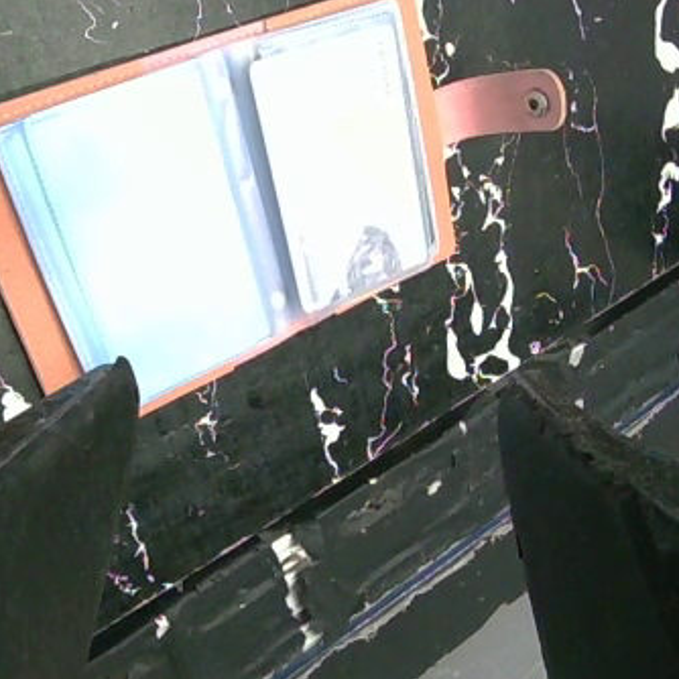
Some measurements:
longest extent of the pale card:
8.8 cm
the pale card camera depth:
26.4 cm
